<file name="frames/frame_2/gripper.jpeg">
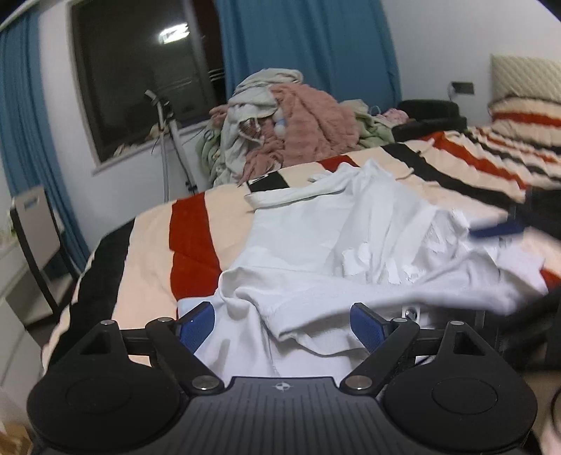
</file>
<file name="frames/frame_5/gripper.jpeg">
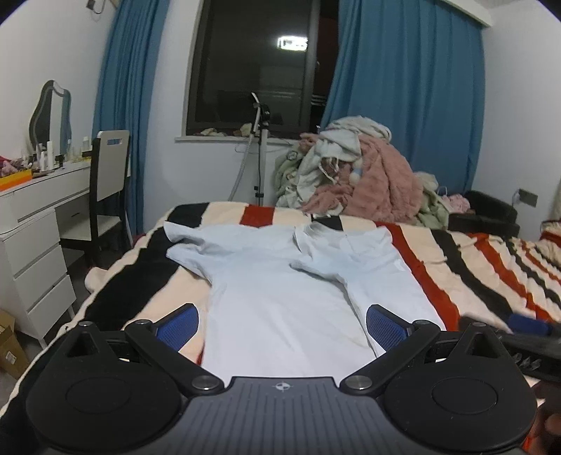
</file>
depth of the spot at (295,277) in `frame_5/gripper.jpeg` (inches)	18.8
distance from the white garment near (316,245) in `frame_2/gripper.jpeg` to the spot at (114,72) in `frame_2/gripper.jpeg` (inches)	73.8
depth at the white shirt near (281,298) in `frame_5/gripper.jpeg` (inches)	16.4
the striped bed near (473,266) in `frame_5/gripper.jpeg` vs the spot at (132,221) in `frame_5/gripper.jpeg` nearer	striped bed near (473,266) in `frame_5/gripper.jpeg`
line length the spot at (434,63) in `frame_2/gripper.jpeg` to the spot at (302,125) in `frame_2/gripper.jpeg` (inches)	51.2
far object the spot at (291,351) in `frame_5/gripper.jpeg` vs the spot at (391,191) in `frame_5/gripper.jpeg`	spot at (391,191) in `frame_5/gripper.jpeg`
